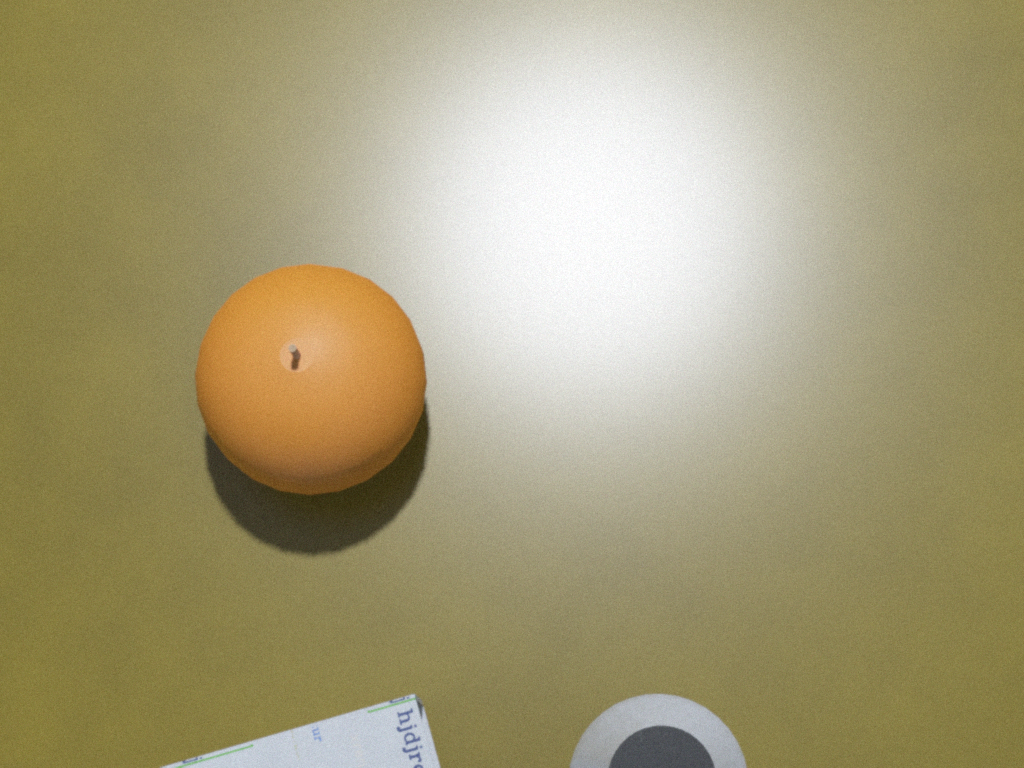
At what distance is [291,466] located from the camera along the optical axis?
688 millimetres

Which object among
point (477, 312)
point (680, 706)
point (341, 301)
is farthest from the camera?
point (477, 312)

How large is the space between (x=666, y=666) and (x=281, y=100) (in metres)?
0.242

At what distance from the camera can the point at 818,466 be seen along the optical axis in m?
0.735

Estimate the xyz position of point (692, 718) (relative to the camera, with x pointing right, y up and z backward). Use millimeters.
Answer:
(52, -97, -624)

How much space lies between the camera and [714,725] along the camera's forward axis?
0.628 metres

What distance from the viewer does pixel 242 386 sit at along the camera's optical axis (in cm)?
68.1

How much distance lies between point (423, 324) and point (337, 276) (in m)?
0.061

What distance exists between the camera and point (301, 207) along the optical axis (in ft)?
2.500

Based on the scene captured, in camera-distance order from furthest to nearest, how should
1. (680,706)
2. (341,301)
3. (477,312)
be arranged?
1. (477,312)
2. (341,301)
3. (680,706)

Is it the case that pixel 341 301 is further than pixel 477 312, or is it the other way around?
pixel 477 312

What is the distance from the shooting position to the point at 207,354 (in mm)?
694

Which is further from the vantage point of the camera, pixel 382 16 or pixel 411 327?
pixel 382 16

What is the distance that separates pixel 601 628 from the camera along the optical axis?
726 mm

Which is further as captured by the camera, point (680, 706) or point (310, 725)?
point (310, 725)

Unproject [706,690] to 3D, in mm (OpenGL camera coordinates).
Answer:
(65, -102, -721)

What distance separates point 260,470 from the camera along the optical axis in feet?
2.278

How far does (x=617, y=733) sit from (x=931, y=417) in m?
0.185

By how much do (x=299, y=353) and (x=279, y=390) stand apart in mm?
13

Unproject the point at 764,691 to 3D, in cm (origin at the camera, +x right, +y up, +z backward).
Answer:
(8.4, -10.2, -72.0)

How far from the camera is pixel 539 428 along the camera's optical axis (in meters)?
0.742

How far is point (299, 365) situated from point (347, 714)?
114 mm

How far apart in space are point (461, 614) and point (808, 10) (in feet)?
0.811
